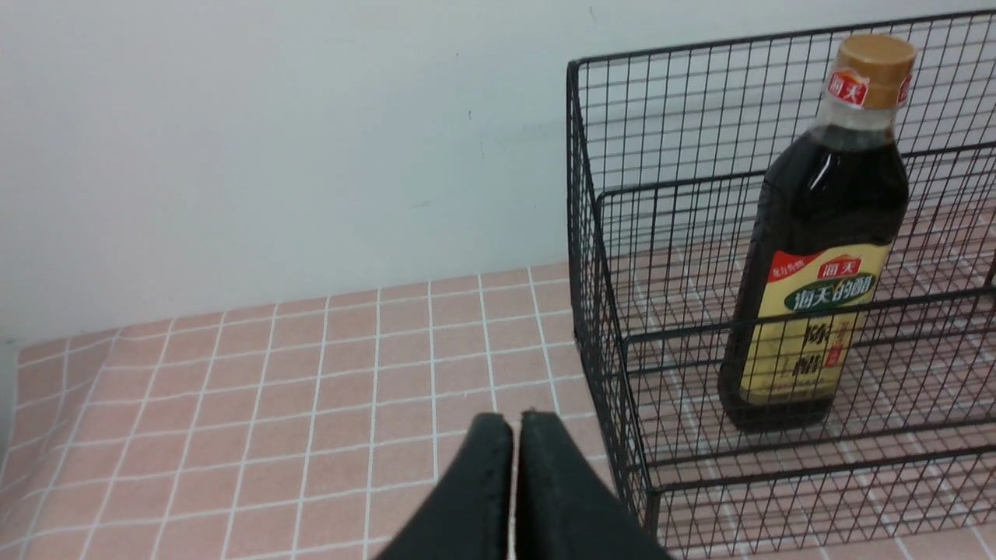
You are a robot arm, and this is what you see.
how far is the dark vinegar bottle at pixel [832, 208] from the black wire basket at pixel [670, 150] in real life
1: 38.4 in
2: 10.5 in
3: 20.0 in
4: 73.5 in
2
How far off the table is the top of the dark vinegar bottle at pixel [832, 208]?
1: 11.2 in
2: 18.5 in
1
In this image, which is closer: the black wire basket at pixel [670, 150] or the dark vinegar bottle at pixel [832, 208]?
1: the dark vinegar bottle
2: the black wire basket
1
